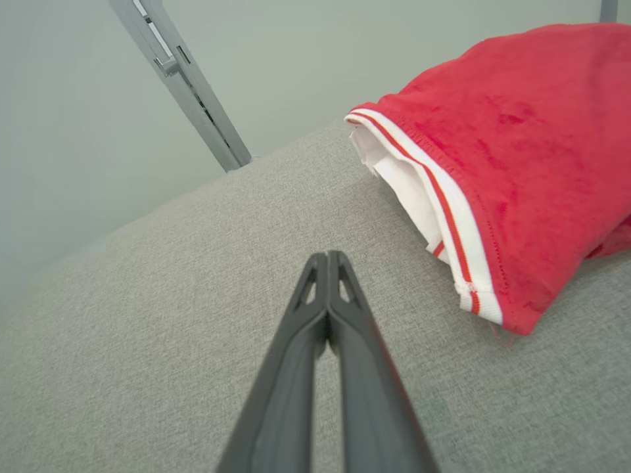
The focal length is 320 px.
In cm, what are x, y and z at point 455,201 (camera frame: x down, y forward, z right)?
(-1.8, 16.3, 7.1)

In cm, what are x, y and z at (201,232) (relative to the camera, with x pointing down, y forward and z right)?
(-0.4, 31.9, -11.3)

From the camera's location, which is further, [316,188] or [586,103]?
[316,188]

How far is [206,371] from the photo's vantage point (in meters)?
0.199

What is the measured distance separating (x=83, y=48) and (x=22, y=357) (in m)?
0.532

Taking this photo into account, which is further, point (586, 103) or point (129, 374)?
point (129, 374)

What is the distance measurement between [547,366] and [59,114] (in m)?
0.801

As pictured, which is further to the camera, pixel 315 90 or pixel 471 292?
pixel 315 90

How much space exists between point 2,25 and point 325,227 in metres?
0.672

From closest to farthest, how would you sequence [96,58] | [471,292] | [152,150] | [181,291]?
[471,292] → [181,291] → [96,58] → [152,150]

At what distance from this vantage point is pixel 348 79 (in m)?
0.692

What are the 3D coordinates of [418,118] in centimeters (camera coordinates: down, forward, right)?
(-7.3, 20.1, 6.4)

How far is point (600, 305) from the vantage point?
0.148 meters

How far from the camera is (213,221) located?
32.7cm

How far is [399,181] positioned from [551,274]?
0.091 metres

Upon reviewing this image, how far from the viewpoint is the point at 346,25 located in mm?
629

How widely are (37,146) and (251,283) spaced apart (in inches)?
26.36

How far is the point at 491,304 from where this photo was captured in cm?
13.8

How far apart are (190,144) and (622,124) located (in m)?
0.705

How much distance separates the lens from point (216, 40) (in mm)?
588

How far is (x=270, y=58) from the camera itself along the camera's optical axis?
630 millimetres

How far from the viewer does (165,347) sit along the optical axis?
0.225 meters

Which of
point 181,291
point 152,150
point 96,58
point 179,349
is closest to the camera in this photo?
point 179,349
